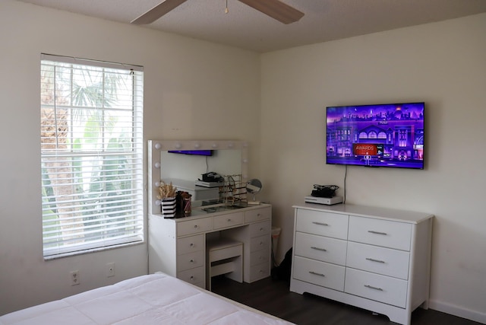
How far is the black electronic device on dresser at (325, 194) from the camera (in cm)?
413.7
